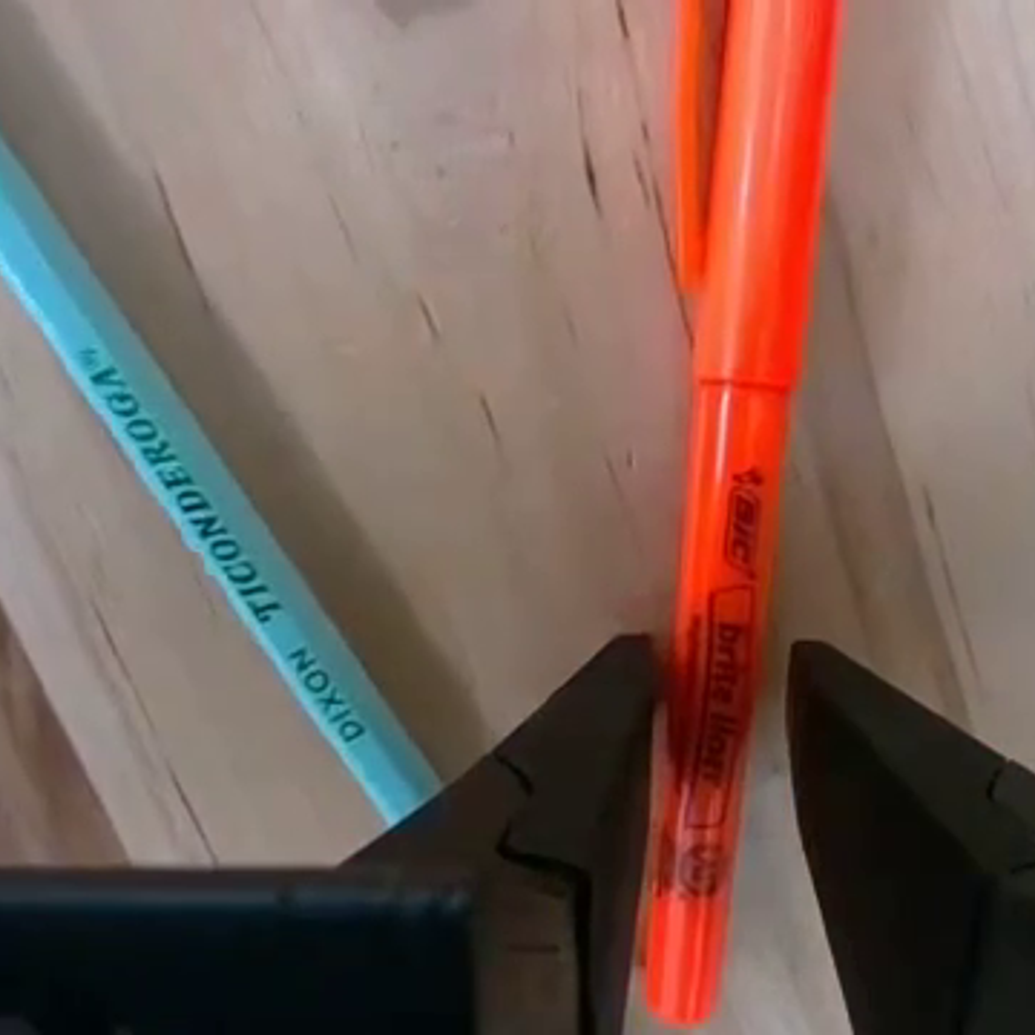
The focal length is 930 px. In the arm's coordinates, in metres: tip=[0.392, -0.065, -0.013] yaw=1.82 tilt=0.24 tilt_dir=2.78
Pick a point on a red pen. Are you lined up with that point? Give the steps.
Red pen: at (734, 461)
Going straight down, the gripper lands at: (734, 688)
Offset right in the picture ≈ -0.003 m
Offset up in the picture ≈ 0.028 m
Picture right, in the arm's axes = (cos(yaw), sin(yaw)) = (cos(1.82), sin(1.82)) = (-0.247, 0.969)
Picture up, in the arm's axes = (-sin(yaw), cos(yaw)) = (-0.969, -0.247)
Move = offset right * picture right + offset up * picture up = -0.003 * (-0.247, 0.969) + 0.028 * (-0.969, -0.247) = (-0.026, -0.010) m
New position = tip + move = (0.392, -0.065) + (-0.026, -0.010) = (0.366, -0.075) m
Distance to move = sqrt((-0.026)^2 + (-0.010)^2) = 0.028 m
Lined up (within 0.02 m)? 0.028 >= 0.02, so no
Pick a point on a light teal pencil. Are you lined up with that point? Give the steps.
Light teal pencil: at (125, 403)
Going straight down, the gripper lands at: (734, 688)
Offset right in the picture ≈ -0.062 m
Offset up in the picture ≈ 0.033 m
Picture right, in the arm's axes = (cos(yaw), sin(yaw)) = (cos(1.82), sin(1.82)) = (-0.247, 0.969)
Picture up, in the arm's axes = (-sin(yaw), cos(yaw)) = (-0.969, -0.247)
Move = offset right * picture right + offset up * picture up = -0.062 * (-0.247, 0.969) + 0.033 * (-0.969, -0.247) = (-0.017, -0.068) m
New position = tip + move = (0.392, -0.065) + (-0.017, -0.068) = (0.375, -0.133) m
Distance to move = sqrt((-0.017)^2 + (-0.068)^2) = 0.070 m
Lined up (within 0.02 m)? 0.070 >= 0.02, so no
